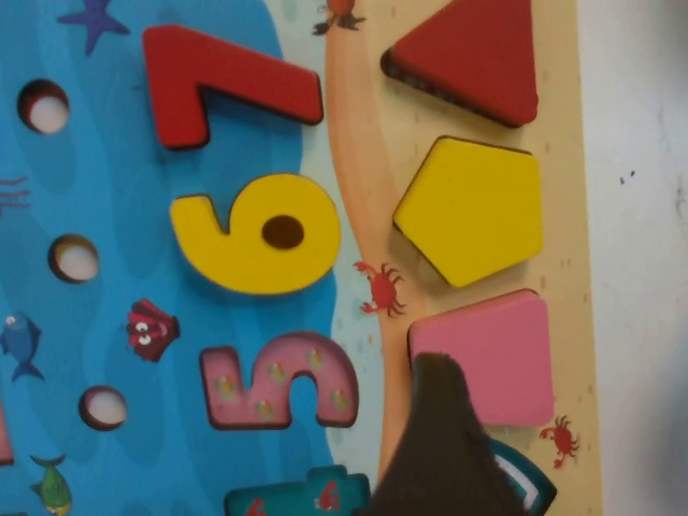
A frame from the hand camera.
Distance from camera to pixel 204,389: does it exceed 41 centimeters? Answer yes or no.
No.
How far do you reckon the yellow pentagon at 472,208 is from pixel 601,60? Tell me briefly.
I get 4.7 centimeters.
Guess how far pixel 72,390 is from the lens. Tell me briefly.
16.9 centimeters.
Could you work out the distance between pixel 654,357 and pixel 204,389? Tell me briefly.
Estimated: 11.6 centimeters.
